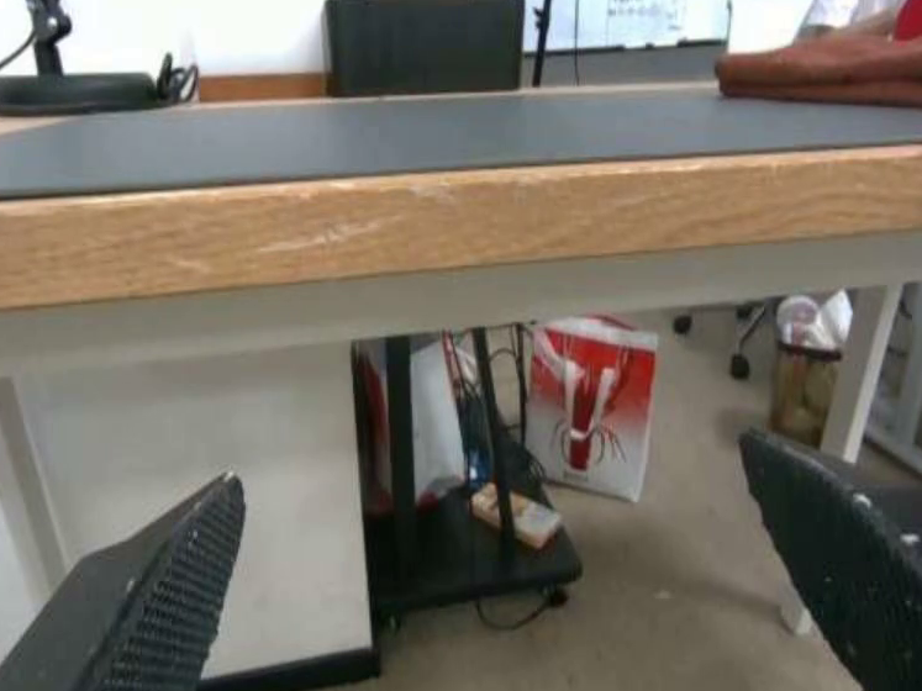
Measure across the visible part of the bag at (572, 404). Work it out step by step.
Real span ≈ 29.3 cm
Edge pixels: (528, 401), (651, 412)
Apparent span = √((651 − 528)² + (412 − 401)²) = 123 px
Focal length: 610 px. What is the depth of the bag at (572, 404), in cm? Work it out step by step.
Distance from the camera = focal length × real span ÷ apparent span = 610 × 29.3 ÷ 123 = 145.3 cm
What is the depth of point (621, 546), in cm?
130.3
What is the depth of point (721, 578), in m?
1.239
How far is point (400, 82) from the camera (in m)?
0.712
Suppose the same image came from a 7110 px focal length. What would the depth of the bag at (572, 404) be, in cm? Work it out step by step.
Distance from the camera = focal length × real span ÷ apparent span = 7110 × 29.3 ÷ 123 = 1693.7 cm
